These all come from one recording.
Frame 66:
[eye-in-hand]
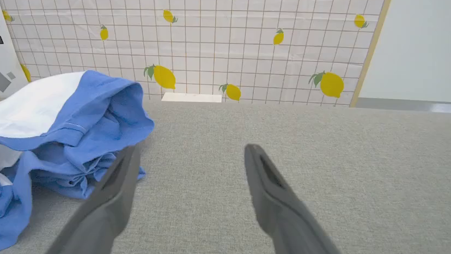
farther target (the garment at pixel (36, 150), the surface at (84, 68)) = the surface at (84, 68)
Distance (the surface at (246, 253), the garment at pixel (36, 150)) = 24 centimeters
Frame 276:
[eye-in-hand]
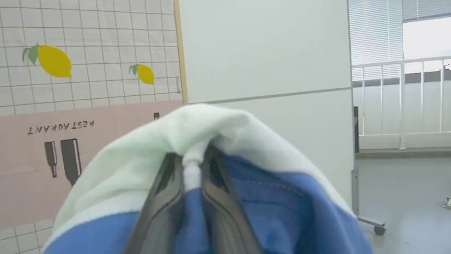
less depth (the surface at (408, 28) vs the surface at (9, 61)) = the surface at (9, 61)
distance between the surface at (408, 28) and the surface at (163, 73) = 303 centimeters
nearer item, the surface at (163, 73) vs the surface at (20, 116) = the surface at (20, 116)
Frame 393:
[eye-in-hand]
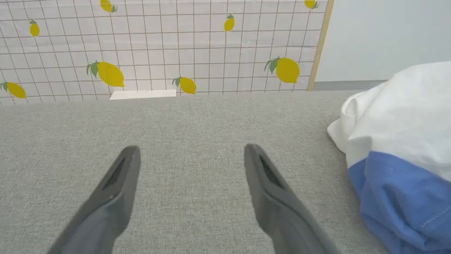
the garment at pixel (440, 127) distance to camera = 21 centimeters
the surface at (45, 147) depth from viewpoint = 27 centimeters
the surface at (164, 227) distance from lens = 19 centimeters
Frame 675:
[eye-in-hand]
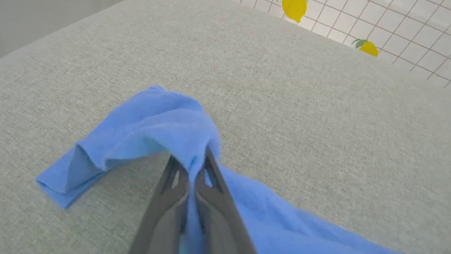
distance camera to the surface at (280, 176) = 20 centimeters
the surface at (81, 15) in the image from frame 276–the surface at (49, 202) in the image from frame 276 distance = 43 centimeters
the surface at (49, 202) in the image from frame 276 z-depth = 55 centimeters
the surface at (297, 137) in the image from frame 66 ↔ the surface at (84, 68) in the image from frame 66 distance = 87 centimeters
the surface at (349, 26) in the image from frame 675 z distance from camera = 83 centimeters
